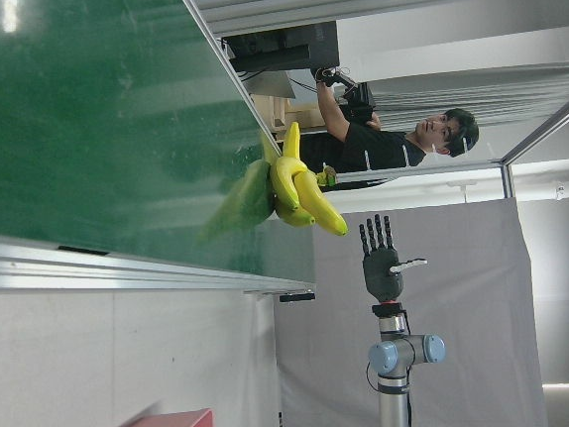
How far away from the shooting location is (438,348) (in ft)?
4.140

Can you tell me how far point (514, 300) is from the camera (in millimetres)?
1628

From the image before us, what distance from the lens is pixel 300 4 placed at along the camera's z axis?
2.104 ft

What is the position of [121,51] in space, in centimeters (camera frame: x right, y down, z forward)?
(-10.7, -10.7, 29.7)

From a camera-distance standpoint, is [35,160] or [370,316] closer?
[35,160]

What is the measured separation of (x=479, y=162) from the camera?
66.46 inches

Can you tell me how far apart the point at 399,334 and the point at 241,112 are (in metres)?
0.915

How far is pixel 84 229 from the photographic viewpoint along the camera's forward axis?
242 mm

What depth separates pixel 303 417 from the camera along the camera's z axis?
1.743 metres

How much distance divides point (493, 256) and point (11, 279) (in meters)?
1.712

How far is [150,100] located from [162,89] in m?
0.028

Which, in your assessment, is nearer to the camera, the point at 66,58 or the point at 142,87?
the point at 66,58

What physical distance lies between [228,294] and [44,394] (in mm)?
728

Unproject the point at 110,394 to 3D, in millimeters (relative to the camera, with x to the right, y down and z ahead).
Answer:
(-238, 249, 628)

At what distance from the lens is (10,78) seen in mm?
194

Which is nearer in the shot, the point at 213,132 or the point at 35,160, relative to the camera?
the point at 35,160

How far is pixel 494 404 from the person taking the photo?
1594mm
